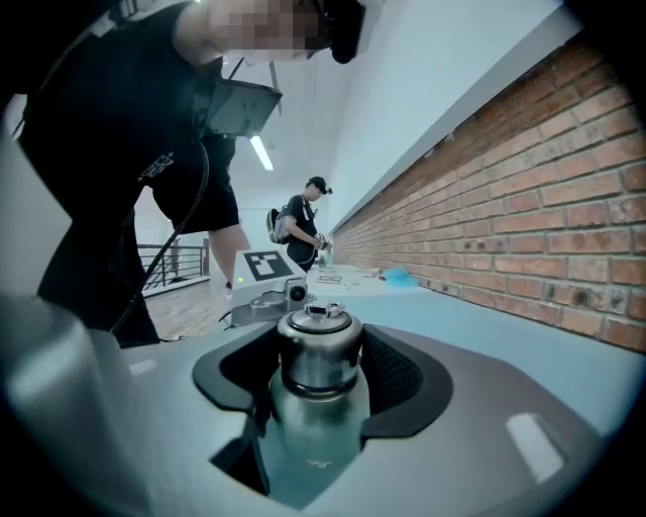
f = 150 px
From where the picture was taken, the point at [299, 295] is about 17.9 cm away.
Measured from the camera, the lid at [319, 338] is 7.4 cm away.
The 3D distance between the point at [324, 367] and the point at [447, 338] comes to 35.5 cm.
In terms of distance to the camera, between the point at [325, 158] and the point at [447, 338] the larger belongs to the point at [325, 158].
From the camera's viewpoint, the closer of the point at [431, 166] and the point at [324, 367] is the point at [324, 367].
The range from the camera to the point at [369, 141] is 95.9 cm.
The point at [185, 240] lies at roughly 297.8 cm from the camera.
